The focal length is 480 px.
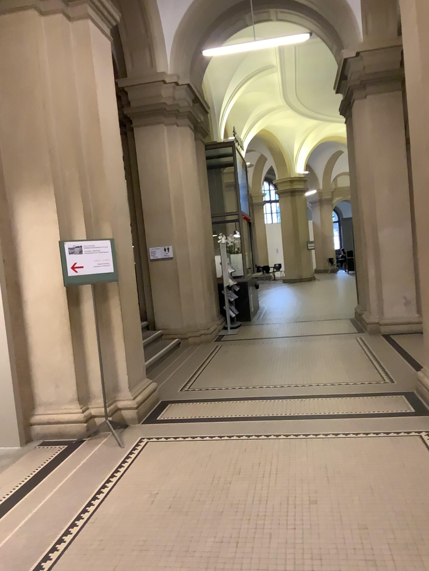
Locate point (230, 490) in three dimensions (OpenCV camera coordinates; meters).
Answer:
(0.10, 1.35, 3.11)

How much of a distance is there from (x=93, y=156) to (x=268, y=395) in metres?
2.98

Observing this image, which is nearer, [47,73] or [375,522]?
[375,522]

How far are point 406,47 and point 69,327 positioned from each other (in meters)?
3.93

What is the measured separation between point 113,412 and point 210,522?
2.07 metres

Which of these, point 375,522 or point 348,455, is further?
point 348,455

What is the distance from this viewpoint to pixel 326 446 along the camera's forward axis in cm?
365

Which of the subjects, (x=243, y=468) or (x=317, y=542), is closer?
(x=317, y=542)

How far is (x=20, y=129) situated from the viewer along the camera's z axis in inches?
172

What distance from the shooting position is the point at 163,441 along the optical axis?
401 cm

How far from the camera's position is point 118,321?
15.2 feet

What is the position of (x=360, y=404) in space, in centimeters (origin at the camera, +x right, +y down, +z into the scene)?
(136, 113, 448)

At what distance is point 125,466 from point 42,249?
2.08 metres

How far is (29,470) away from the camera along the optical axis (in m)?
3.73

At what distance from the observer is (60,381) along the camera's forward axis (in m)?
4.49

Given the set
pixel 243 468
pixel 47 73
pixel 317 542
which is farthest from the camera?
pixel 47 73

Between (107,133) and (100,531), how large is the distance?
11.9 ft

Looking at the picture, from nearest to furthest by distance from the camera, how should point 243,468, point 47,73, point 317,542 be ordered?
point 317,542 → point 243,468 → point 47,73

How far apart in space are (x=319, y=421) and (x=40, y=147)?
11.5ft

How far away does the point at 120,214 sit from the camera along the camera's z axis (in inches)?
191

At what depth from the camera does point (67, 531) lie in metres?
2.83

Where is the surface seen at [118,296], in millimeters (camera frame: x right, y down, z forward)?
(-953, 126, 4672)

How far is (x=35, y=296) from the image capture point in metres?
4.39
